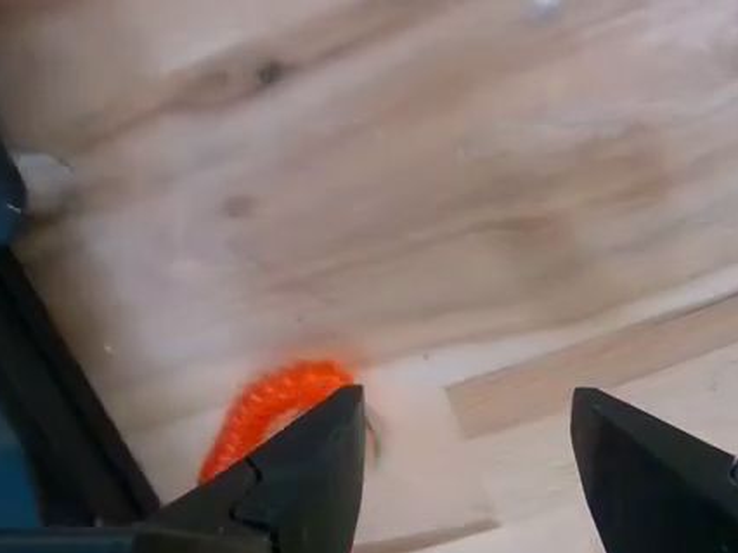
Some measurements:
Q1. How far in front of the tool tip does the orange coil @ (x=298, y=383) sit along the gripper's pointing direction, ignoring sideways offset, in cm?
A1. 2.2 centimeters or so.

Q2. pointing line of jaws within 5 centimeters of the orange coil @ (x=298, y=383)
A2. Yes.

